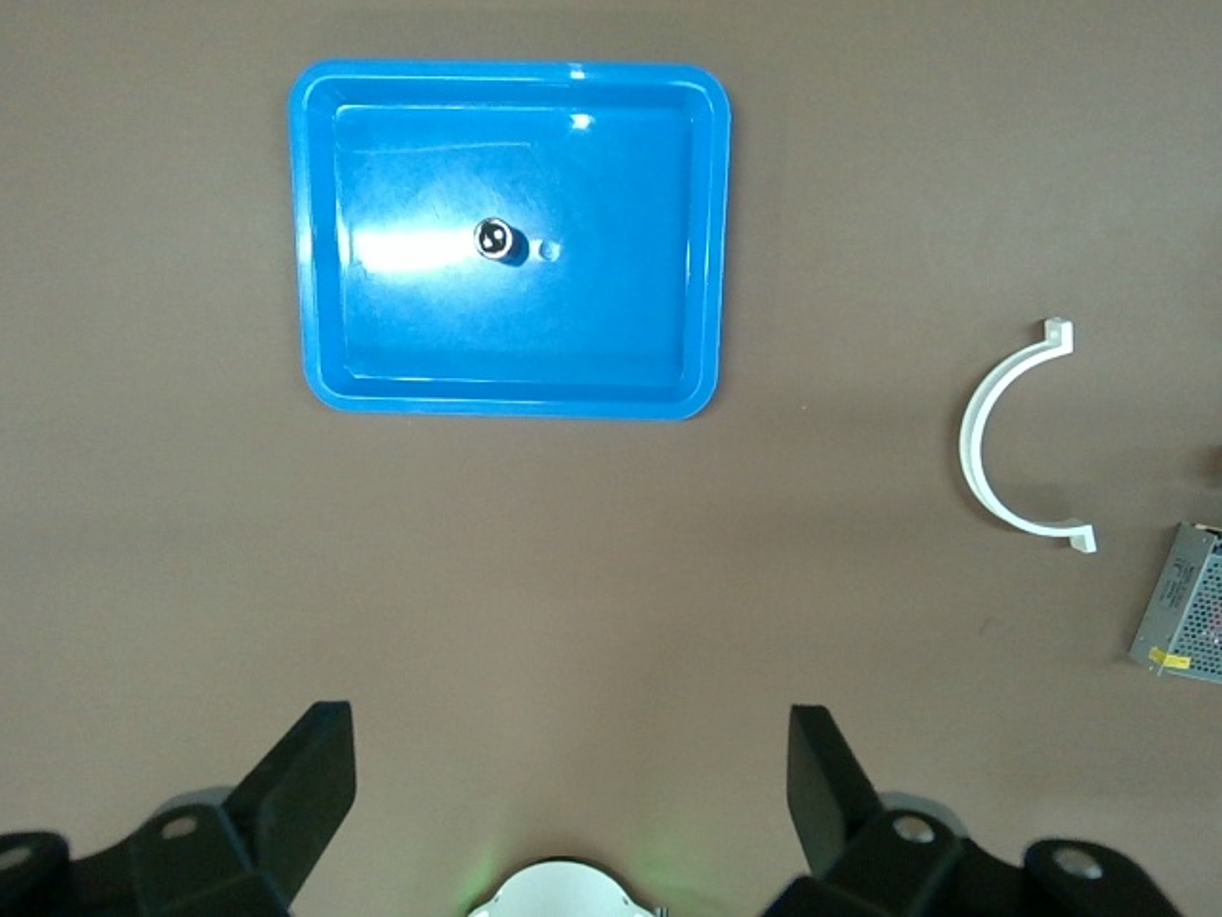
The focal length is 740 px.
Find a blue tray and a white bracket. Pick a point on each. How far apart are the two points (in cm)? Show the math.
Blue tray: pixel (510, 224), depth ≈ 59.2 cm
White bracket: pixel (1058, 329), depth ≈ 58.2 cm
Offset in the image plane ≈ 44.3 cm
Depth offset = 59.2 − 58.2 = 1.0 cm
Straight-line distance = √(offset in the image plane² + depth offset²) = √(44.3² + 1.0²) = 44.3 cm
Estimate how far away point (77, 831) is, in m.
0.714
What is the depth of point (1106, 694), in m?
0.668
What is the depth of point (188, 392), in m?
0.624
